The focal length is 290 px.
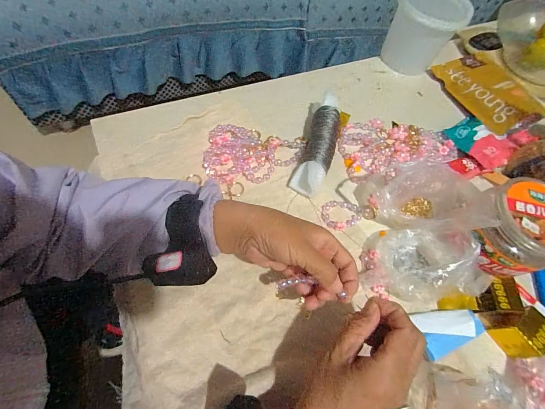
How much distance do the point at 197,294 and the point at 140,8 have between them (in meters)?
0.809

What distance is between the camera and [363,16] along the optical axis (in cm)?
101.1

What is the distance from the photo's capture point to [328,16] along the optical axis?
96.6 cm

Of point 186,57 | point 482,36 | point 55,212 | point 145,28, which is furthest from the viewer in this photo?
point 186,57

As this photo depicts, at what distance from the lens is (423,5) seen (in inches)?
20.87

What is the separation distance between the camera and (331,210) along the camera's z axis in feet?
1.350

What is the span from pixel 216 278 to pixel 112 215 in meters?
0.137

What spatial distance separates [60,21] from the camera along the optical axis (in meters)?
0.712

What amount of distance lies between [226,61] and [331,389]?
3.332ft

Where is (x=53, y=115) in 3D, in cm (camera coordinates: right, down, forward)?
(-70.0, -28.3, 91.3)

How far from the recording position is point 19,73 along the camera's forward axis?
0.768 metres

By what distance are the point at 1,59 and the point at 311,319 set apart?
0.970m

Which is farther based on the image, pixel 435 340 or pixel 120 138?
pixel 120 138

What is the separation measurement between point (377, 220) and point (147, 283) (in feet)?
1.047

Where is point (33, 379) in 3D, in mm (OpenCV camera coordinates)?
(-169, 124, 200)

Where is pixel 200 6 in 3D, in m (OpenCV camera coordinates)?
(-0.208, -0.572, 0.830)

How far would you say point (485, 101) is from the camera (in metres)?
0.525

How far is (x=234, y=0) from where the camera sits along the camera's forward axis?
851 millimetres

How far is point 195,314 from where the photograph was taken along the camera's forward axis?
0.330m

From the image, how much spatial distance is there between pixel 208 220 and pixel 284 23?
0.893 metres

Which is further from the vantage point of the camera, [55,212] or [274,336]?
[274,336]

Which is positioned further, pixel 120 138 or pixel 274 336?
pixel 120 138

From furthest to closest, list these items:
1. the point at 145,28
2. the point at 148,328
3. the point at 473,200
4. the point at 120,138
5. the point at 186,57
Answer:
1. the point at 186,57
2. the point at 145,28
3. the point at 120,138
4. the point at 473,200
5. the point at 148,328
